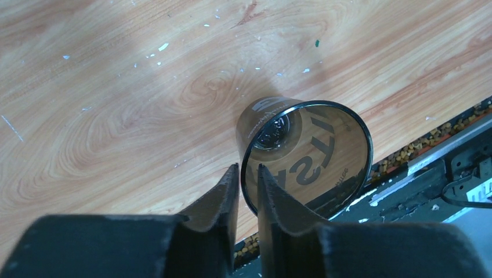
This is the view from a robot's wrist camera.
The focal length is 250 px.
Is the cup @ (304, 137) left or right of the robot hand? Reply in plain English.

Horizontally, the cup @ (304, 137) is offset from the gripper to the right.

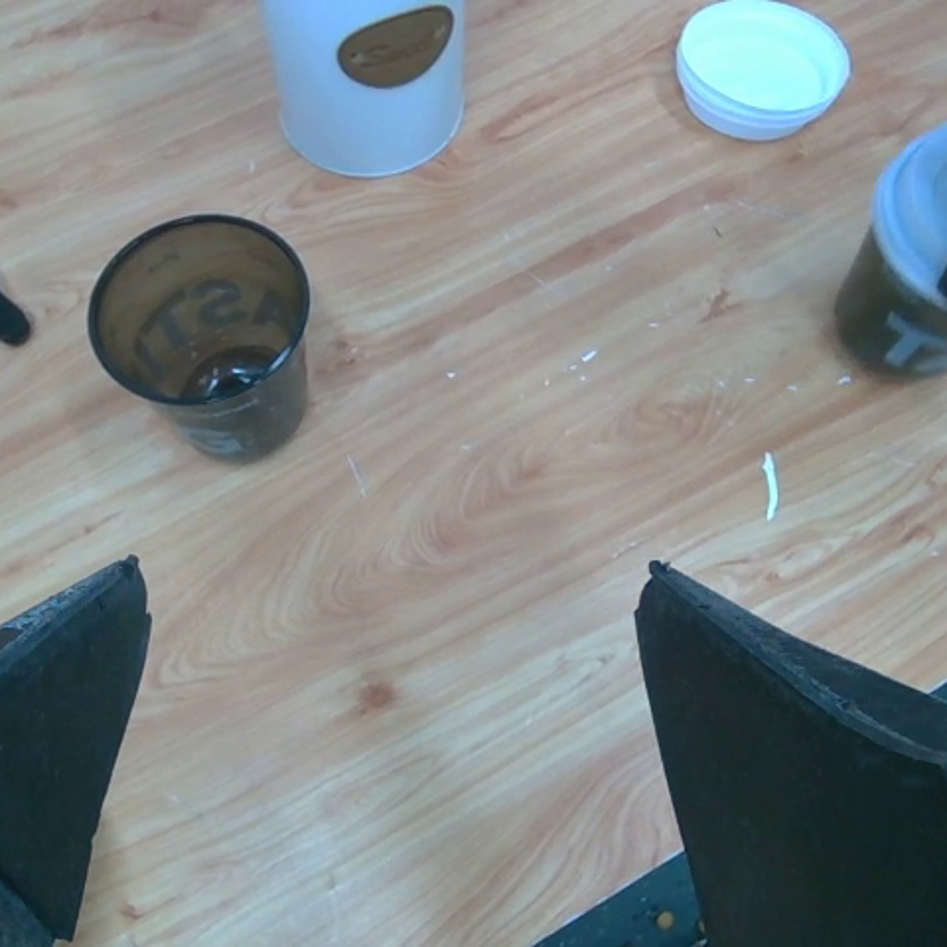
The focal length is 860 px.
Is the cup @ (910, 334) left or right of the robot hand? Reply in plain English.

Horizontally, the cup @ (910, 334) is offset from the gripper to the right.

